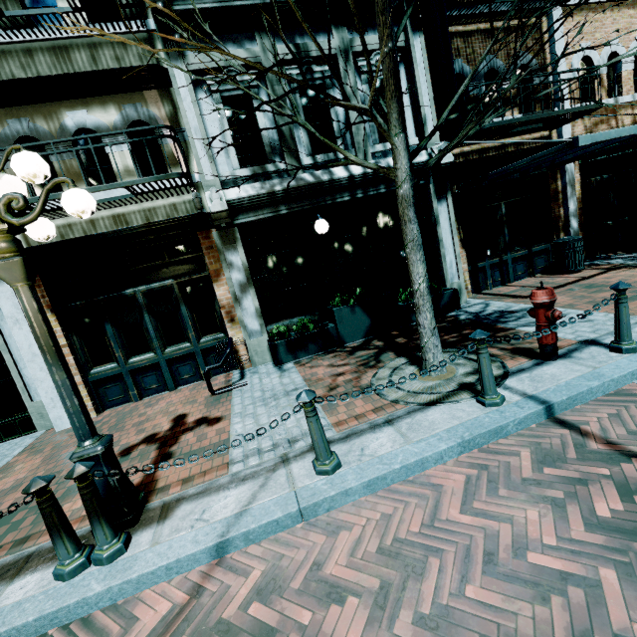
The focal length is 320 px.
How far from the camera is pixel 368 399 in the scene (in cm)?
441

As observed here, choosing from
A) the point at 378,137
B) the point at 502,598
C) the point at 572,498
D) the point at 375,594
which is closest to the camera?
the point at 502,598

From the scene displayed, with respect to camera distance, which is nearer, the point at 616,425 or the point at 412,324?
the point at 616,425

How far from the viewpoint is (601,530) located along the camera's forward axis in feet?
6.98

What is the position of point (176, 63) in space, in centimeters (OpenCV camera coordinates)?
(-266, -479, 598)

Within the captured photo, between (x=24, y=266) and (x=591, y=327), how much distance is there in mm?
6997

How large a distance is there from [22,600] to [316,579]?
92.6 inches

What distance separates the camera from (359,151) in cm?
703

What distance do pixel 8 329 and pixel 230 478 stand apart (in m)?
5.81

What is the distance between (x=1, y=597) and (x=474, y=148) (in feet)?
35.1

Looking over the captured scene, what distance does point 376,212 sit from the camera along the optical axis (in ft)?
24.6

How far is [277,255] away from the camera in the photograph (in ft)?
23.2

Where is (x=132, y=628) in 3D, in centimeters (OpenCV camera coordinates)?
(-131, 219, 225)

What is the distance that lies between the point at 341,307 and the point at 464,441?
4.10 metres

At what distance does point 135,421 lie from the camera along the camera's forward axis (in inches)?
224

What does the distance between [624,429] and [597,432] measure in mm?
219

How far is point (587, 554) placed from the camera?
2.01 meters

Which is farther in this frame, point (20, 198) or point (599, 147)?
point (599, 147)

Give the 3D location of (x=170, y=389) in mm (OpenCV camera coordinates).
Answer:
(-3198, 1540, 6891)

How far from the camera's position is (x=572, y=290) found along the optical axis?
7.05 m

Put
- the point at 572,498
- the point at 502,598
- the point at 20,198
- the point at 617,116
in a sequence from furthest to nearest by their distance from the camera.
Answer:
the point at 617,116
the point at 20,198
the point at 572,498
the point at 502,598

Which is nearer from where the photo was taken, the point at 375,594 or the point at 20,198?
the point at 375,594

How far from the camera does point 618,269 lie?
781 cm
